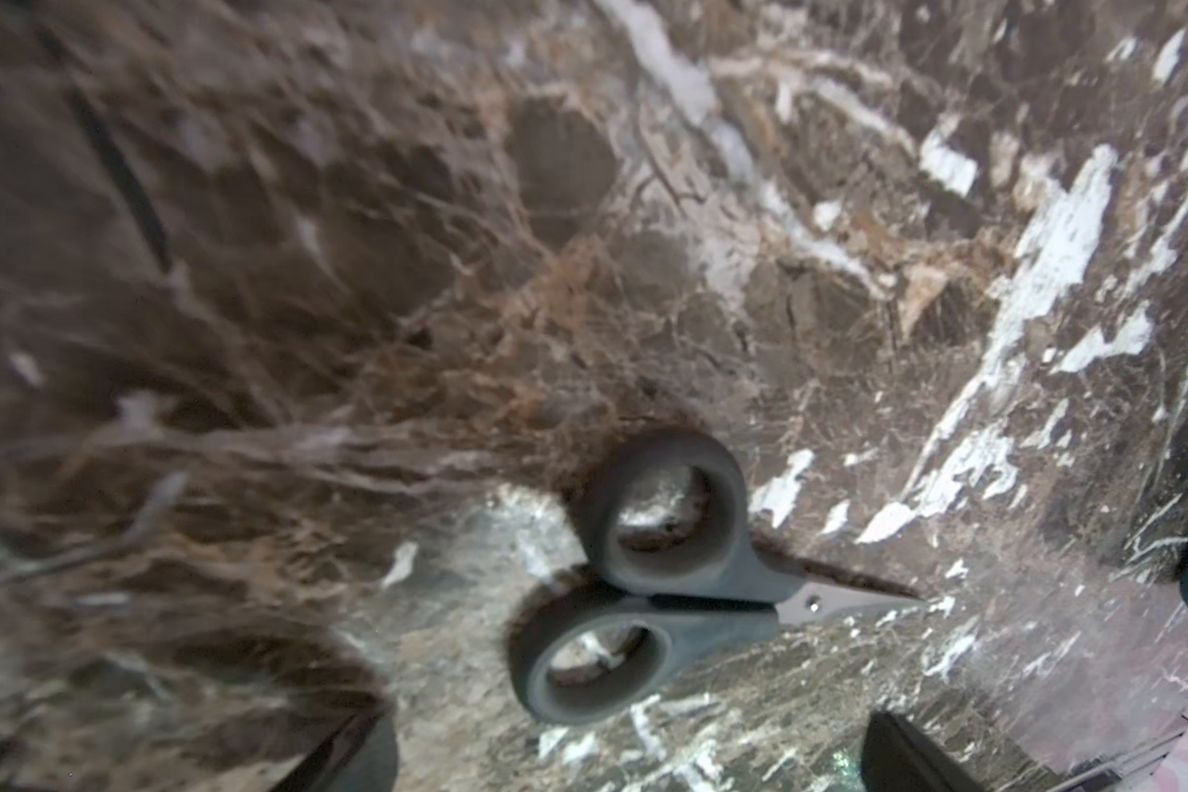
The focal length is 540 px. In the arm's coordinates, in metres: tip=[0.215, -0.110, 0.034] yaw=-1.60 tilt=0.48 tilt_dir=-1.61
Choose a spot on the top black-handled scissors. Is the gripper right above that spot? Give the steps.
Top black-handled scissors: at (700, 593)
Where the gripper would land: (576, 644)
Offset right in the image ~ 0.025 m
Offset up in the image ~ 0.011 m
Image right, in the arm's axes = (cos(yaw), sin(yaw)) = (cos(-1.60), sin(-1.60)) = (-0.029, -1.000)
Image up, in the arm's axes = (-sin(yaw), cos(yaw)) = (1.000, -0.029)
Move = offset right * image right + offset up * image up = 0.025 * (-0.029, -1.000) + 0.011 * (1.000, -0.029) = (0.010, -0.025) m
Goal = tip + move = (0.215, -0.110) + (0.010, -0.025) = (0.225, -0.135) m
Distance to move = sqrt(0.010**2 + (-0.025)**2) = 0.027 m
Lined up (within 0.02 m)? 0.027 >= 0.02, so no
